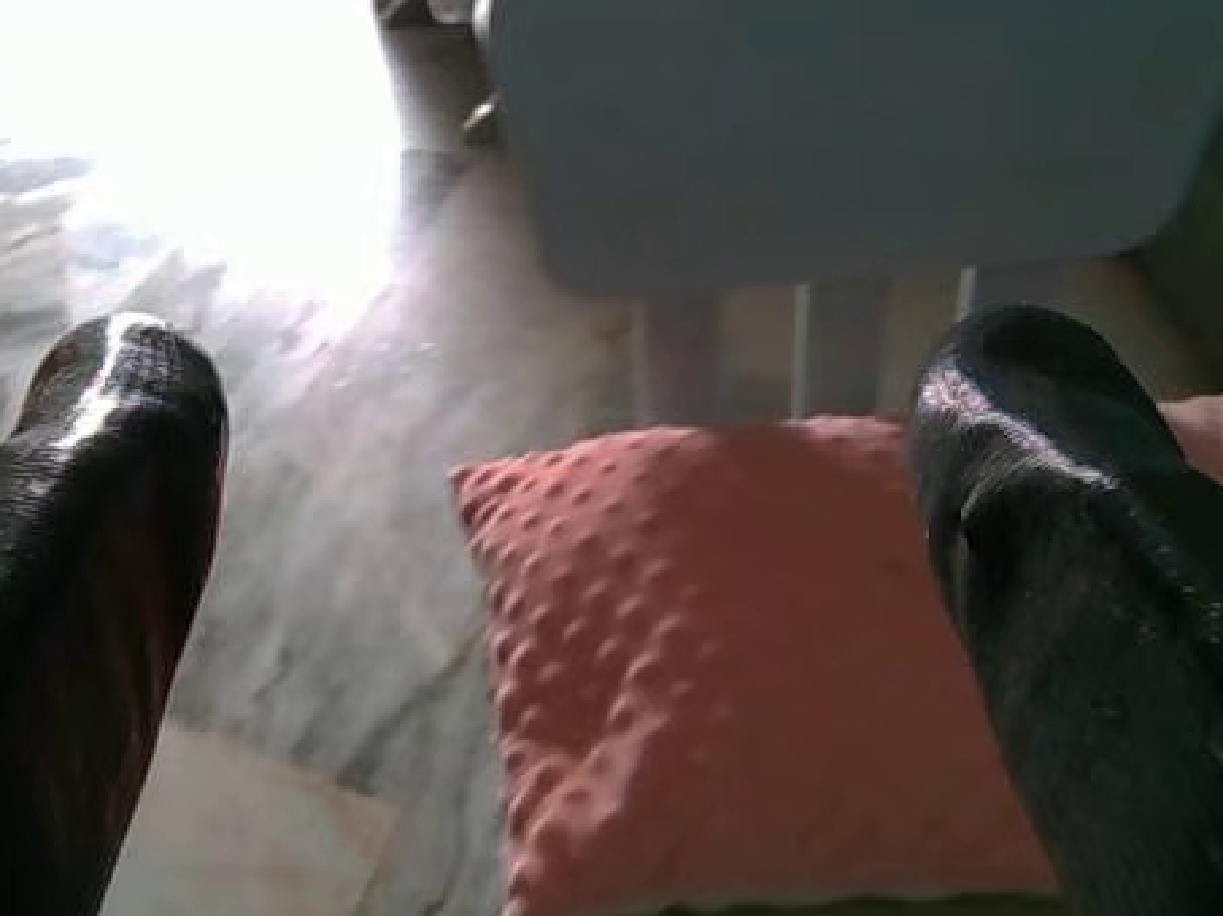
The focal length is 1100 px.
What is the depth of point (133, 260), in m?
1.456
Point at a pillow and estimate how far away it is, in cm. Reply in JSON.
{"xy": [741, 714], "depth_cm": 46.3}
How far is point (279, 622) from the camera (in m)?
1.031
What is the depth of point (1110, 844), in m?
0.071
